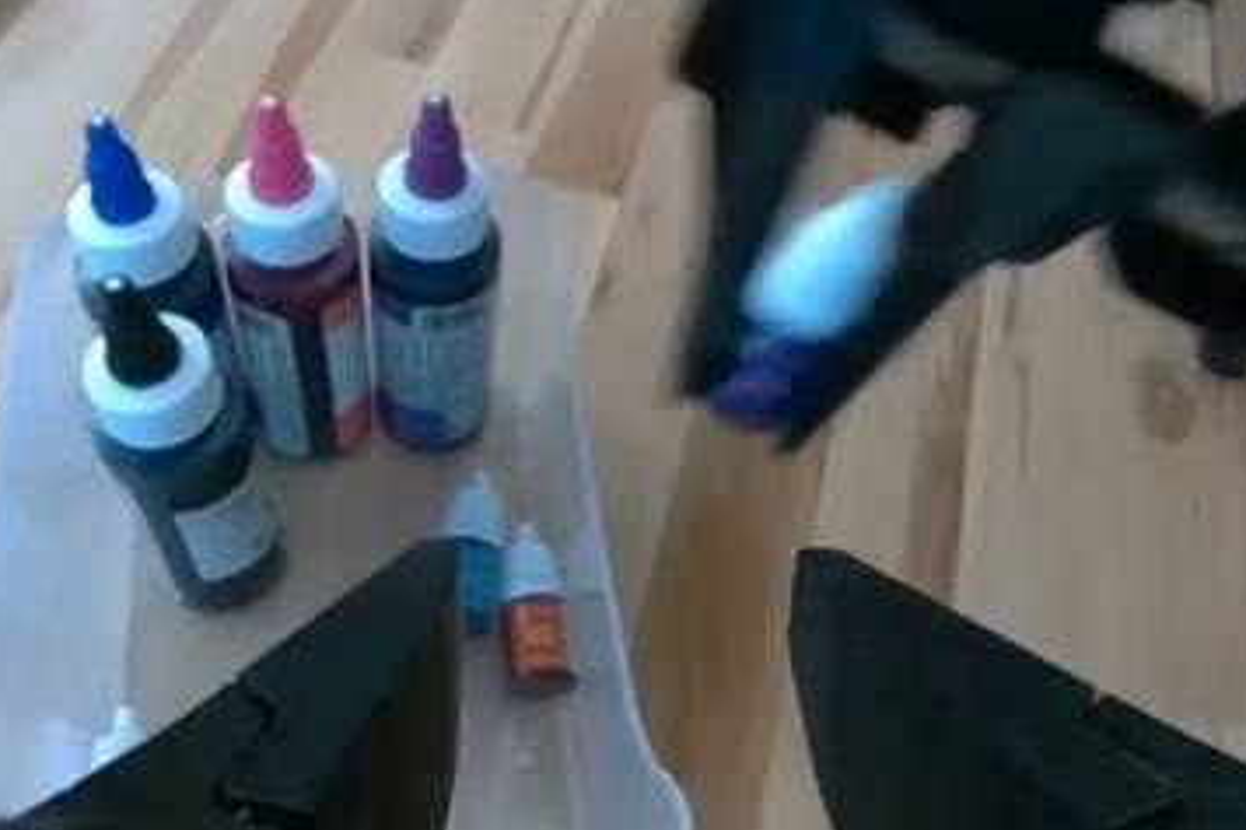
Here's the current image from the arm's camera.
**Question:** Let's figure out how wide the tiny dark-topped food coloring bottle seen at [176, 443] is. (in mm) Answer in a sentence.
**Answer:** Width-wise, the tiny dark-topped food coloring bottle seen at [176, 443] comes in at 31 millimetres.

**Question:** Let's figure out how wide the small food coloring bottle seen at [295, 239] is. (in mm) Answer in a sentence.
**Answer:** Width-wise, the small food coloring bottle seen at [295, 239] comes in at 32 millimetres.

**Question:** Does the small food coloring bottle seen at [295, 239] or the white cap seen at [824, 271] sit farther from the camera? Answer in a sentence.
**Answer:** Comparing the white cap seen at [824, 271] and the small food coloring bottle seen at [295, 239], the more distant object is the small food coloring bottle.

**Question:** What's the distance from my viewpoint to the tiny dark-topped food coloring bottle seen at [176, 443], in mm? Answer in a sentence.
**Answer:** From where the picture was taken, the tiny dark-topped food coloring bottle seen at [176, 443] is about 250 millimetres away.

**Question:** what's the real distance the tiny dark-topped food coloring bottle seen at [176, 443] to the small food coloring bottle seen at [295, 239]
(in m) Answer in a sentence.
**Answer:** The actual distance between the tiny dark-topped food coloring bottle seen at [176, 443] and the small food coloring bottle seen at [295, 239] is close to 0.058 metres.

